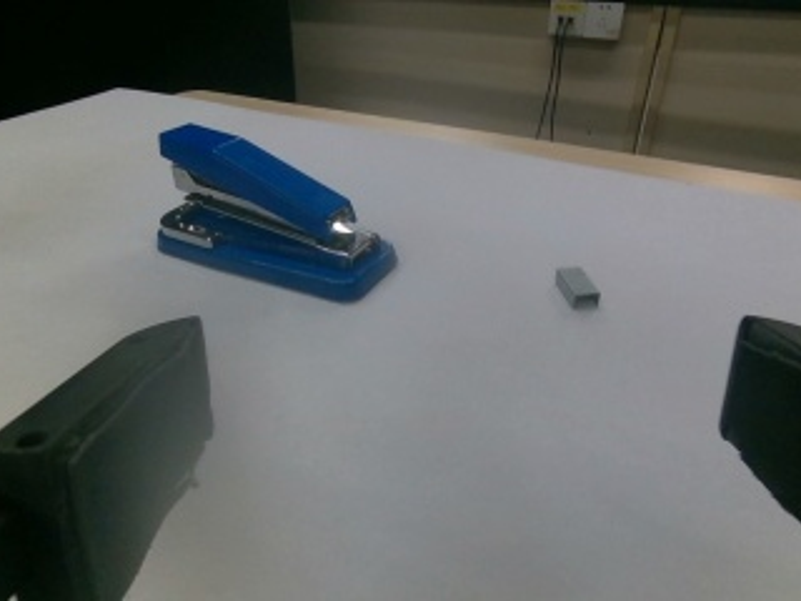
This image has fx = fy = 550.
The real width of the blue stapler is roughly 0.059 metres.
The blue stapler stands 0.058 metres high.
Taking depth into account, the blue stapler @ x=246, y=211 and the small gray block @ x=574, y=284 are 0.169 metres apart.
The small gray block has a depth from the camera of 0.258 metres.
